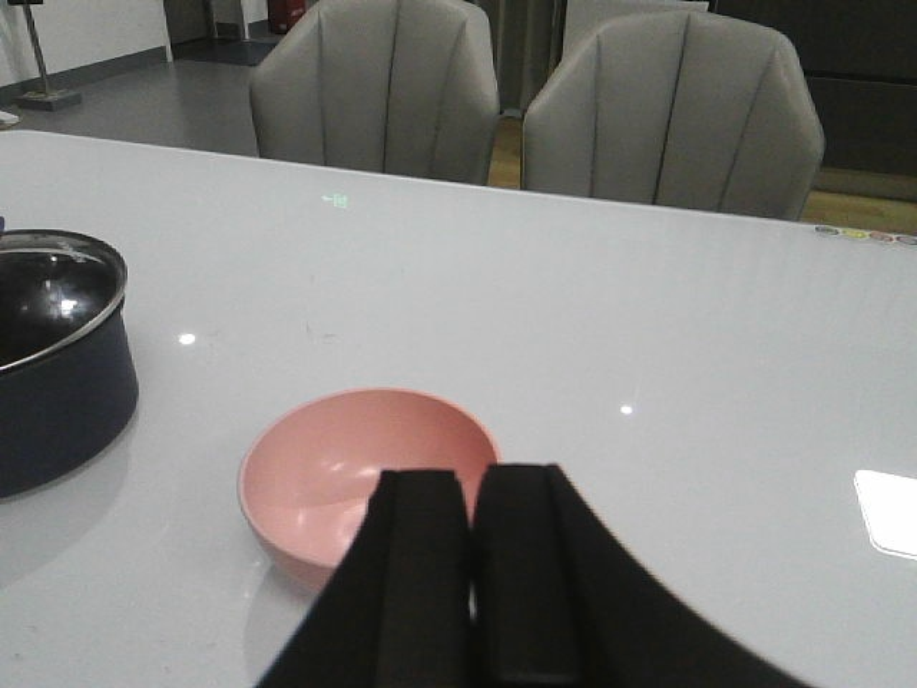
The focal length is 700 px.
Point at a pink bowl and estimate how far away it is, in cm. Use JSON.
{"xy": [310, 472], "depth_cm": 40.7}
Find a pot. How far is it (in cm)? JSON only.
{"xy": [68, 379], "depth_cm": 40.7}
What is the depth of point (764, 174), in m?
1.085
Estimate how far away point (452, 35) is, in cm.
123.4
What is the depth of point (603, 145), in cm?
119.3
